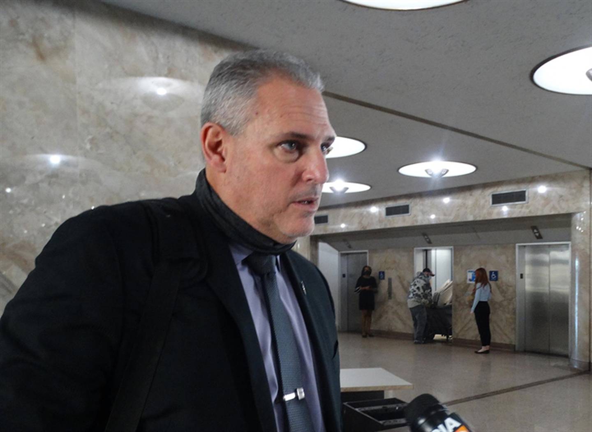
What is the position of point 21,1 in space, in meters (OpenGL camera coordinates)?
(-1.44, 1.13, -2.66)

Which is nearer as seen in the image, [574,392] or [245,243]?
[245,243]

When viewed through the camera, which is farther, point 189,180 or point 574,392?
point 574,392

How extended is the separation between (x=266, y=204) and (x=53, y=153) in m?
2.00

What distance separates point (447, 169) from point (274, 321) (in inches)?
335

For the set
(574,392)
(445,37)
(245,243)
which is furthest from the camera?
(574,392)

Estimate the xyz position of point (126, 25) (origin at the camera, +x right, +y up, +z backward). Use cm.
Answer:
(-103, 116, -308)

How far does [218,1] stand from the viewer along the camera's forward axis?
312 cm

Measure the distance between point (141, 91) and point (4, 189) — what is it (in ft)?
3.15

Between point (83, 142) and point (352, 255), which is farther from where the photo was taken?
point (352, 255)

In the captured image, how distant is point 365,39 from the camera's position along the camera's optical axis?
12.3ft

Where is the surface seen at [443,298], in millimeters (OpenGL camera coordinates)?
(3800, -2120, -13070)

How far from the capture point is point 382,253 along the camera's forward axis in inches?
580

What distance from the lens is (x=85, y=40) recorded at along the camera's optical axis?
2.88 meters

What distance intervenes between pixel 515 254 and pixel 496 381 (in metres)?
4.43

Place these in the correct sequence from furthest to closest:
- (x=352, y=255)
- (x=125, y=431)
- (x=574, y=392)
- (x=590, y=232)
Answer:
(x=352, y=255)
(x=590, y=232)
(x=574, y=392)
(x=125, y=431)

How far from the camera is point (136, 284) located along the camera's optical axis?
40.2 inches

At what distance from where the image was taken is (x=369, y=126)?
6.30 metres

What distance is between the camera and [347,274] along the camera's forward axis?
1584 centimetres

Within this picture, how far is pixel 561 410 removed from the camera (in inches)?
248

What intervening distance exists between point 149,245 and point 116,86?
86.2 inches

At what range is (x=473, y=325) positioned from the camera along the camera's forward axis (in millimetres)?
12180

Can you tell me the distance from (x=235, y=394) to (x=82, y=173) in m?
2.16
